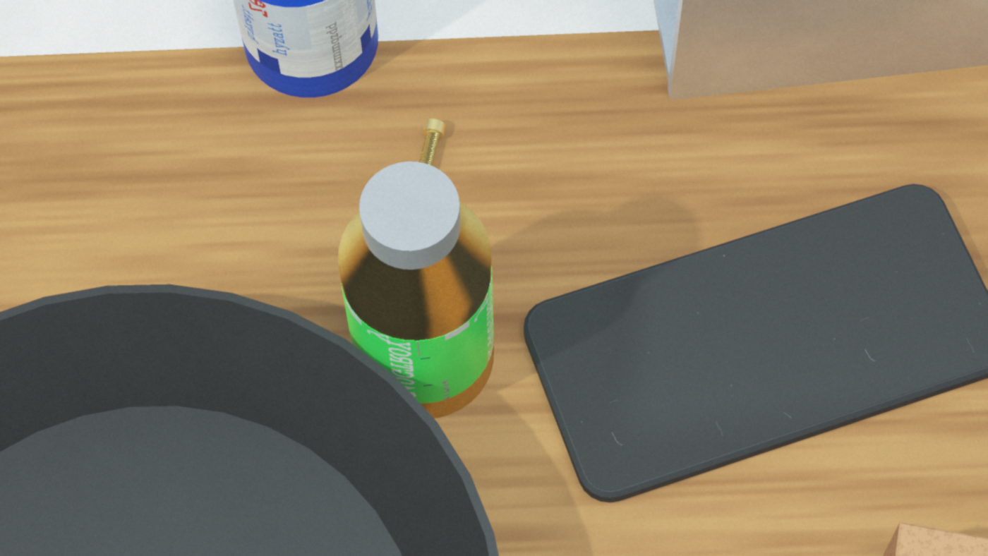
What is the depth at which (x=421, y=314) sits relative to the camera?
2.161 feet

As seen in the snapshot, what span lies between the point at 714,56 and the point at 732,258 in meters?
0.073

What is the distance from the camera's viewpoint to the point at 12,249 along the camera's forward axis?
0.762 m

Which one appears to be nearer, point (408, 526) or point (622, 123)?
point (408, 526)

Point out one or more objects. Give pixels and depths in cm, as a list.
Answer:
- bottle (420, 286): 65.2 cm

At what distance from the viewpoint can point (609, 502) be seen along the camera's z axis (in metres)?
0.717

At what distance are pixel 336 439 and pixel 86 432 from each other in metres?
0.087

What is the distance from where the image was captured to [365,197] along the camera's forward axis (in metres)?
0.641

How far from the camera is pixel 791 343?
0.734m

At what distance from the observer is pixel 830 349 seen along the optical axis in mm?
733

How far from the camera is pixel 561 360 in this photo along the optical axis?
2.404 feet

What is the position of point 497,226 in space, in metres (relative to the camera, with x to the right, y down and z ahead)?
(0.001, -0.018, 0.764)

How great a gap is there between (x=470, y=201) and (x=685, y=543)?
14.8cm

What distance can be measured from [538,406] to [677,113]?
0.414ft

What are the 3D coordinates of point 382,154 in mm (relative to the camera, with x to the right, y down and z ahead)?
(-40, -45, 777)

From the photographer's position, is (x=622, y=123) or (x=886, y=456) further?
(x=622, y=123)

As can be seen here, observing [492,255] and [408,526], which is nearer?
[408,526]

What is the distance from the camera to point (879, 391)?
72.6cm
